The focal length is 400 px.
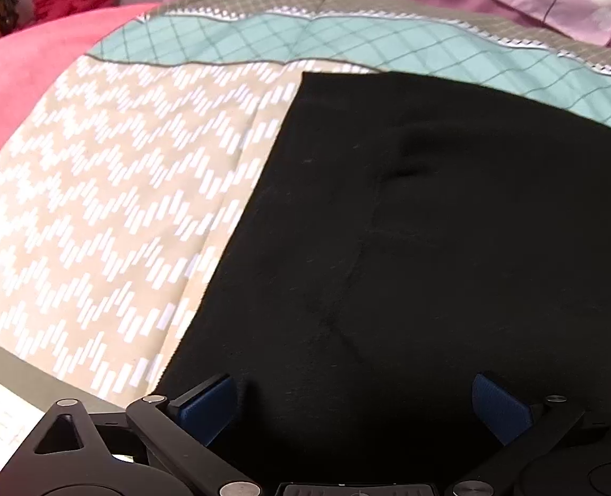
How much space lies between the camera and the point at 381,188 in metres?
0.225

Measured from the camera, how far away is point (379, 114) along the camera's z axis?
0.250 meters

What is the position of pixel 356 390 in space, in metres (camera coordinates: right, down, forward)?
(0.022, 0.062, 0.165)

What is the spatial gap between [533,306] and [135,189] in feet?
0.844

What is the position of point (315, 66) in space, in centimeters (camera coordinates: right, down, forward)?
(0.4, -14.0, 28.3)

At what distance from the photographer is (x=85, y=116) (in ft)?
0.981

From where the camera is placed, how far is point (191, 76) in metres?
0.311

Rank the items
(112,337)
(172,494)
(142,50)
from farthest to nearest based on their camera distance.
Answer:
(142,50), (112,337), (172,494)

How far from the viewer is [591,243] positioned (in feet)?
0.614

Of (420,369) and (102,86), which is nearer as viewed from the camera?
(420,369)

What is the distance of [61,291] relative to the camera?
22.1cm

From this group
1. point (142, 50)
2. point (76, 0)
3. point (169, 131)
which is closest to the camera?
point (169, 131)

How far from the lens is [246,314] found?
0.641 feet

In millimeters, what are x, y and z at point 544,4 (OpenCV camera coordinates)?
(438, -489, 556)

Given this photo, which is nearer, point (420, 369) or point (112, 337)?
point (420, 369)

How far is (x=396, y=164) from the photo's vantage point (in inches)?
9.04

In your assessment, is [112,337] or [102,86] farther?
[102,86]

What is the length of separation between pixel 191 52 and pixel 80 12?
161.7cm

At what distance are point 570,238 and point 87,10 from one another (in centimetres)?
197.1

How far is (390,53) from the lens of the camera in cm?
28.1

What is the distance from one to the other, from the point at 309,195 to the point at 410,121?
0.276 ft

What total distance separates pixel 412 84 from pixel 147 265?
212 mm
